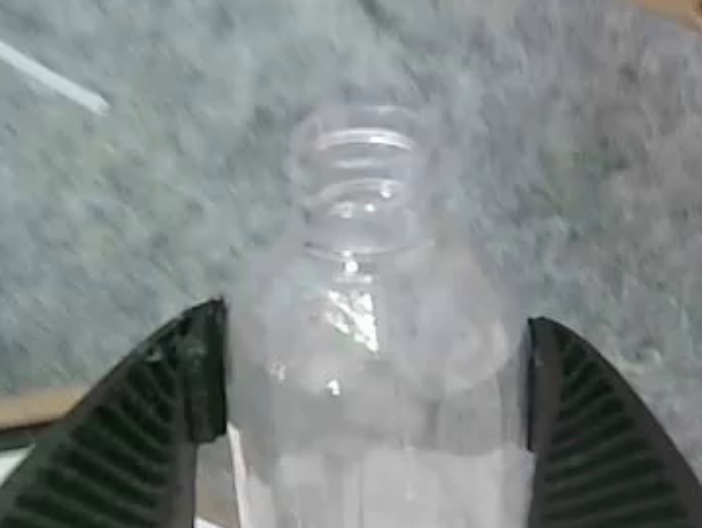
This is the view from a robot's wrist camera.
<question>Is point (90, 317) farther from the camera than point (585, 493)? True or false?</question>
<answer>True</answer>
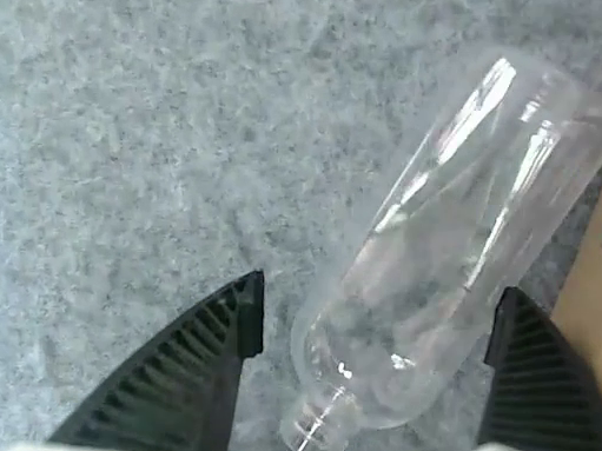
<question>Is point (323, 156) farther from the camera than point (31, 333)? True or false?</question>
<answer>False</answer>
